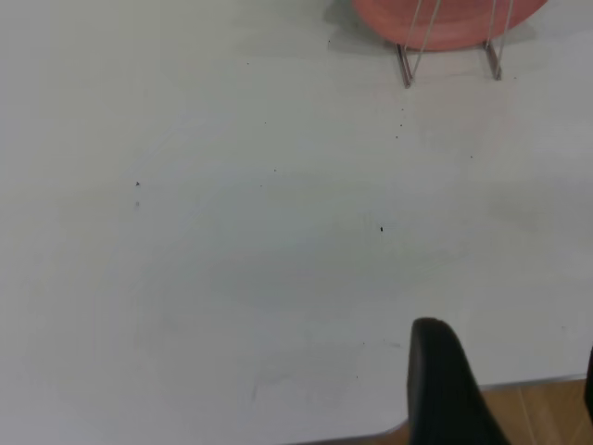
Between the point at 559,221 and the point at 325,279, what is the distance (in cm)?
19.7

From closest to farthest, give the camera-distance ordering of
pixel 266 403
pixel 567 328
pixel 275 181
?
1. pixel 567 328
2. pixel 266 403
3. pixel 275 181

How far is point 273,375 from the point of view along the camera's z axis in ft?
1.376

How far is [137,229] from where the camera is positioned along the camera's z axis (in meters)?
0.477

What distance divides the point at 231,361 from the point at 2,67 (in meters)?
0.376

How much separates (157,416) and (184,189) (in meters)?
0.188

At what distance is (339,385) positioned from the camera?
415 millimetres

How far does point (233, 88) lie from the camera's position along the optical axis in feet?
1.763

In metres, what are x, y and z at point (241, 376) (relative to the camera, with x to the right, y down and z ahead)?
(-0.045, 0.109, 0.420)

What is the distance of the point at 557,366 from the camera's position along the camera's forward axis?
125 mm

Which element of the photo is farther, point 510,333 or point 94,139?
point 94,139

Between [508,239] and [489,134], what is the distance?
0.102m

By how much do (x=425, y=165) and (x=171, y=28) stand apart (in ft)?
0.952

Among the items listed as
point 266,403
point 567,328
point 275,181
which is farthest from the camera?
point 275,181

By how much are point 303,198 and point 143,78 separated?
0.204 m

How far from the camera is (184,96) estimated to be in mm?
535

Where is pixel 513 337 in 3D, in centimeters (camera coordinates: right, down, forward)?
(15.7, 8.1, 42.6)

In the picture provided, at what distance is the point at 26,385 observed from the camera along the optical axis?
425 millimetres

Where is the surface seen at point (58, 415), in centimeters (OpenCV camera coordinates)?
(-17.6, 13.5, 41.4)

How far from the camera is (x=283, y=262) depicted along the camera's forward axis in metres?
0.458

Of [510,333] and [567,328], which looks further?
[510,333]

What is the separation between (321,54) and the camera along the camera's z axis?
552mm
